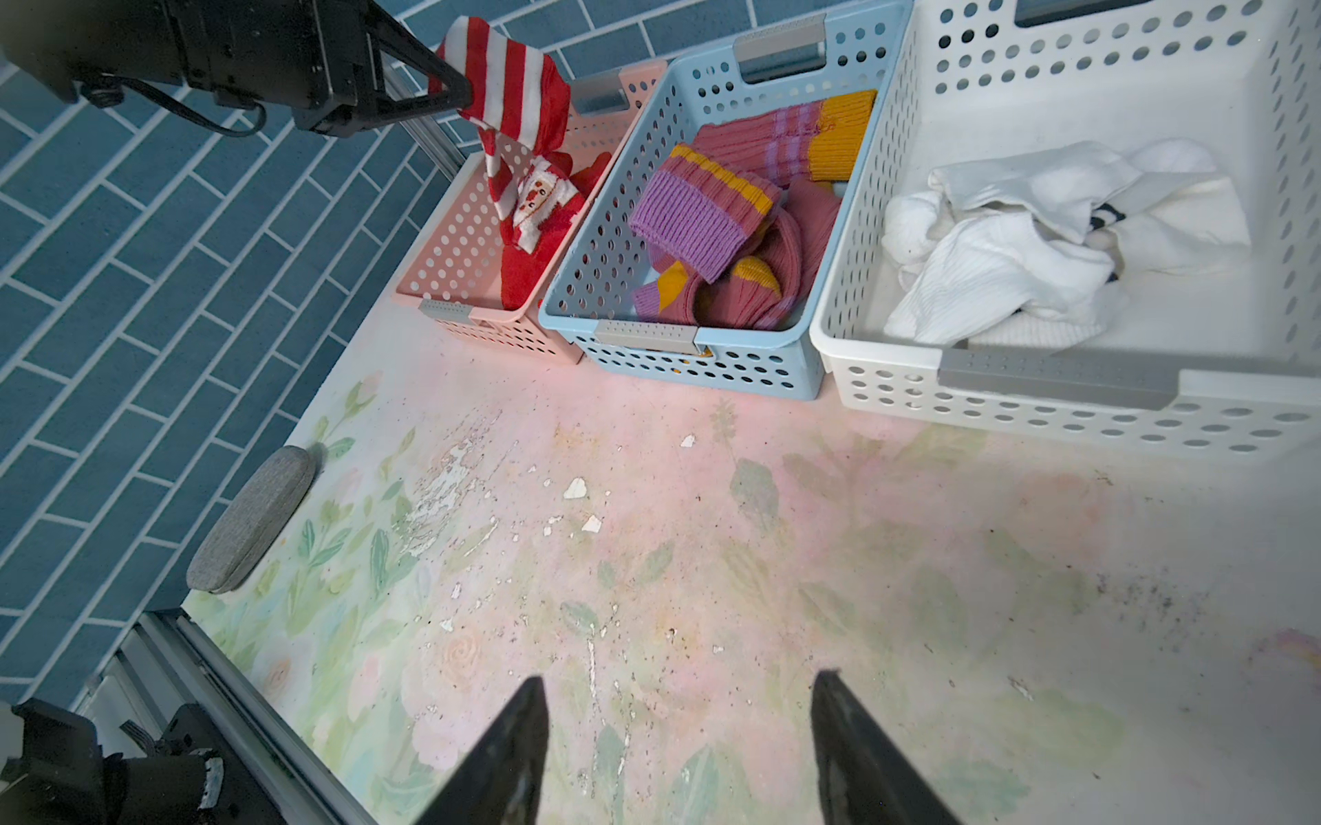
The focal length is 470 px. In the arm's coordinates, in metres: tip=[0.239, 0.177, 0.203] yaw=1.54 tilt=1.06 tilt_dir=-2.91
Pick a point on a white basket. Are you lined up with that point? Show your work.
White basket: pixel (1199, 376)
Where the gripper would land if lowered straight down: (818, 716)
Gap right in the image ≈ 0.171 m
Gap up in the image ≈ 0.104 m
Image right, in the arm's axes = (cos(yaw), sin(yaw)) = (cos(1.54), sin(1.54)) = (0.031, 1.000)
Image up, in the arm's axes = (-sin(yaw), cos(yaw)) = (-1.000, 0.031)
Move = gap right * image right + gap up * image up = 0.171 * (0.031, 1.000) + 0.104 * (-1.000, 0.031) = (-0.099, 0.174) m
Target = tip + move = (0.239, 0.177) + (-0.099, 0.174) = (0.140, 0.351) m
Length of the move = sqrt((-0.099)^2 + 0.174^2) = 0.200 m
Lined up (within 0.02 m)? 0.200 >= 0.02, so no
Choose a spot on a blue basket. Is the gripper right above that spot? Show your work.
Blue basket: pixel (580, 322)
Where the gripper would land if lowered straight down: (818, 716)
Gap right in the image ≈ -0.117 m
Gap up in the image ≈ 0.227 m
Image right, in the arm's axes = (cos(yaw), sin(yaw)) = (cos(1.54), sin(1.54)) = (0.031, 1.000)
Image up, in the arm's axes = (-sin(yaw), cos(yaw)) = (-1.000, 0.031)
Move = gap right * image right + gap up * image up = -0.117 * (0.031, 1.000) + 0.227 * (-1.000, 0.031) = (-0.231, -0.110) m
Target = tip + move = (0.239, 0.177) + (-0.231, -0.110) = (0.008, 0.067) m
Length of the move = sqrt((-0.231)^2 + (-0.110)^2) = 0.256 m
Lined up (within 0.02 m)? 0.256 >= 0.02, so no
